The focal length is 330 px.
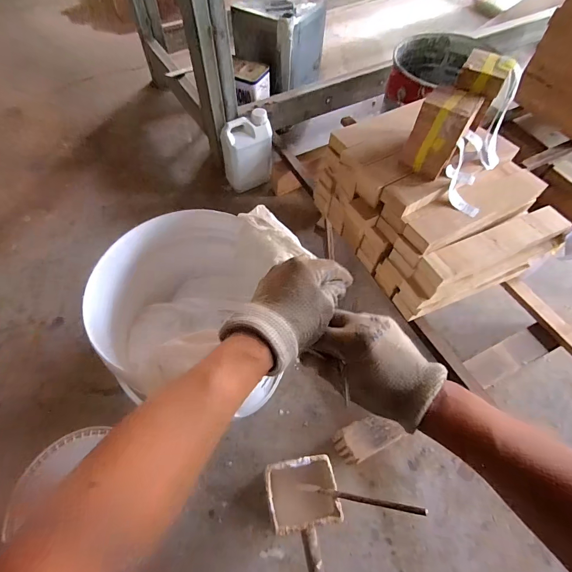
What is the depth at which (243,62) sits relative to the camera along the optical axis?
1026 mm

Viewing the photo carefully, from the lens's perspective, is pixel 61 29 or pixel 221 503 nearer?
pixel 221 503

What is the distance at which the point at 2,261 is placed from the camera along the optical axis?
3.048 feet

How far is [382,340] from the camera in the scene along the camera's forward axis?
31.2cm

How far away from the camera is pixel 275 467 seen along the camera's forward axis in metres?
0.52

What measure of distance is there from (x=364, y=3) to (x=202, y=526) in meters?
2.28

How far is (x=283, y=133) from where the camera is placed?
4.141 feet

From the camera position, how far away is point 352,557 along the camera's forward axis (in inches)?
24.44

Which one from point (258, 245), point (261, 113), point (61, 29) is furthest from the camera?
point (61, 29)

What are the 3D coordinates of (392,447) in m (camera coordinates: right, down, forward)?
(0.223, 0.343, 0.712)

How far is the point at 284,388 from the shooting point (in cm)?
77.3

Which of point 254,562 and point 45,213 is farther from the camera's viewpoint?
point 45,213

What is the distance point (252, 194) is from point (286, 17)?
1.612ft

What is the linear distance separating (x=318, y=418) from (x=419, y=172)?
0.55m

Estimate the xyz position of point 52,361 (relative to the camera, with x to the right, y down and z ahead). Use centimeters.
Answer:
(-58.8, 19.1, 80.1)

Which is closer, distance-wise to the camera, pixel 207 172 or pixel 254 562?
pixel 254 562

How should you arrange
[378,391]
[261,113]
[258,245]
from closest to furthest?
1. [378,391]
2. [258,245]
3. [261,113]

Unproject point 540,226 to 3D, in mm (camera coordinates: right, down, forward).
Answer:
(504, -116, 703)

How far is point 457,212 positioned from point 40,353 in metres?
1.01

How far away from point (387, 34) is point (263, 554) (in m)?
1.97

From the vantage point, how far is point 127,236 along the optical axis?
20.44 inches

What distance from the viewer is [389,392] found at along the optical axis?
30.5 centimetres

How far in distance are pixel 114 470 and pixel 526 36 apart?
191.8cm
